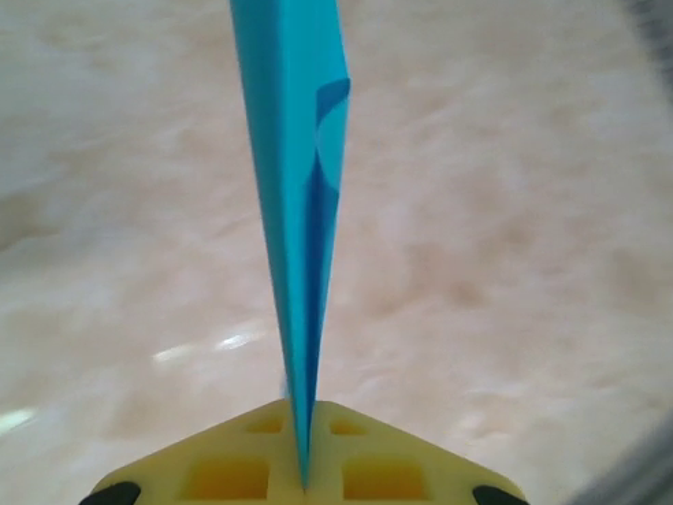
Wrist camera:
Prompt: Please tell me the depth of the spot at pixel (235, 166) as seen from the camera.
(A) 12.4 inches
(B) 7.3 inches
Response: (A)

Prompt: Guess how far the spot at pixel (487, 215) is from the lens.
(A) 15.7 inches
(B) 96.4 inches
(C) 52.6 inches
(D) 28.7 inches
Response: (A)

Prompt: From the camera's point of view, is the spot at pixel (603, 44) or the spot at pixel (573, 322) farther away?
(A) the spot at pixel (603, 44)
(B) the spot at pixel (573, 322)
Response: (A)

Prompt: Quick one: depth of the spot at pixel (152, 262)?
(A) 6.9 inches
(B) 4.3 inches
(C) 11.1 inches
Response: (C)

